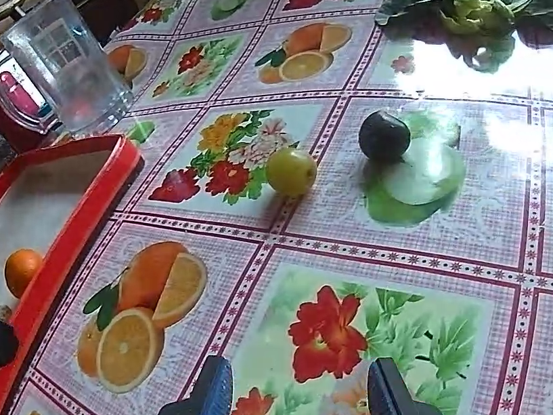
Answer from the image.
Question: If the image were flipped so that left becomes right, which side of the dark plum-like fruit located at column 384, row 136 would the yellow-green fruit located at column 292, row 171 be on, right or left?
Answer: right

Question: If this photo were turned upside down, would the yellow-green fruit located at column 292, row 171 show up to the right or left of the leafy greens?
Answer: right

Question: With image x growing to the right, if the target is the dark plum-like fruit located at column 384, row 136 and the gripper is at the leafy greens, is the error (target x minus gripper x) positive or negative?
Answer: negative

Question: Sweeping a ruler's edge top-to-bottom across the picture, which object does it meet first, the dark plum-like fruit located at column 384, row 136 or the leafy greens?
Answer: the leafy greens

